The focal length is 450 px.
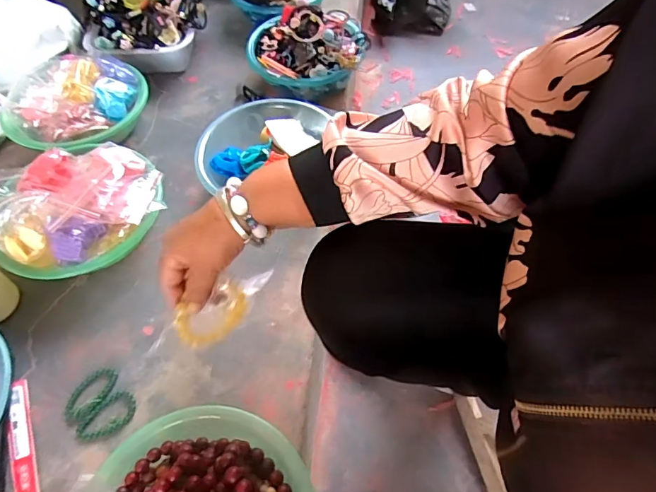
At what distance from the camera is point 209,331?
0.460 meters

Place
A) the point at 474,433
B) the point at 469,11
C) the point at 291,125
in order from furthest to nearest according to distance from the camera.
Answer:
the point at 469,11 > the point at 291,125 > the point at 474,433

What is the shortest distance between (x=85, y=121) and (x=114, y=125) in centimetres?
5.2

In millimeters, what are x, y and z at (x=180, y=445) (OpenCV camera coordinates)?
(-156, 211, 480)

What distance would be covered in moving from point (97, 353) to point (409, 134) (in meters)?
0.512

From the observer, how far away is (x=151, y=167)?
0.695 m

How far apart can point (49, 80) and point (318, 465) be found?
797 millimetres

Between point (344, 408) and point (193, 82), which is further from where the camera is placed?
point (193, 82)

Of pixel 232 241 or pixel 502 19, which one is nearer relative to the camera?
pixel 232 241

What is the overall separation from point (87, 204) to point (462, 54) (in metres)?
1.155

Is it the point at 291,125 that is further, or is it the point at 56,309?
the point at 291,125

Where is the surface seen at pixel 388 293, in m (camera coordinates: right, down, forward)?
(0.054, 0.042, 0.398)

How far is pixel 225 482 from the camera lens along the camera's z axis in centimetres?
45.5

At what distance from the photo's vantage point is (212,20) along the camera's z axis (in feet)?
3.587

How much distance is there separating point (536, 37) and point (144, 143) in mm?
1300

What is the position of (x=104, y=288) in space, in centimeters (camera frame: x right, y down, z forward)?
(-33.1, 6.2, 66.8)

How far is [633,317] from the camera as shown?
0.193m

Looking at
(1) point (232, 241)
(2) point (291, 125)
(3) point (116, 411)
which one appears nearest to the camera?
(1) point (232, 241)

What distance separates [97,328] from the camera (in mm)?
634

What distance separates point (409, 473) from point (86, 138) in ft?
2.432

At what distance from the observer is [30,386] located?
58.6 cm

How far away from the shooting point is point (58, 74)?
30.01 inches

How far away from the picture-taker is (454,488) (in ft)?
2.246
